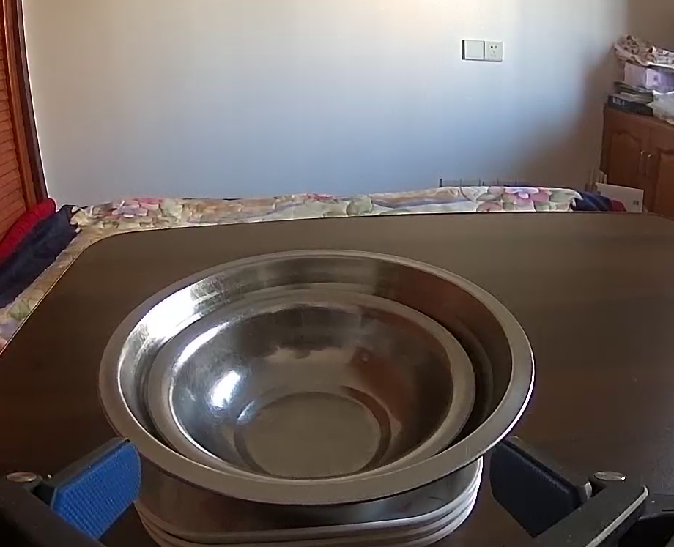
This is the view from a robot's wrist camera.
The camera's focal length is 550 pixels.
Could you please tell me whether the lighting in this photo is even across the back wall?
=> No, the wall is brighter in some parts and falls into shadow towards the right.
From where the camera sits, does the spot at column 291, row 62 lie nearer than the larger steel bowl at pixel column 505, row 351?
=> no
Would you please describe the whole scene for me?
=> Shiny metal bowls are nested together on top of a stack of metal dishes on a dark table, with a gripper's blue-padded fingers on either side. Behind the table are a floral fabric and a pale wall with a switch and a socket. A wooden cabinet with assorted items on top stands at the right.
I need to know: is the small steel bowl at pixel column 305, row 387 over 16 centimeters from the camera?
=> yes
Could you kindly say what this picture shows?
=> It shows nested metal bowls on a stack of metal dishes on a dark table, between the two fingers of a gripper.
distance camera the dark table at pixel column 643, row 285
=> Looks like 43 centimeters.
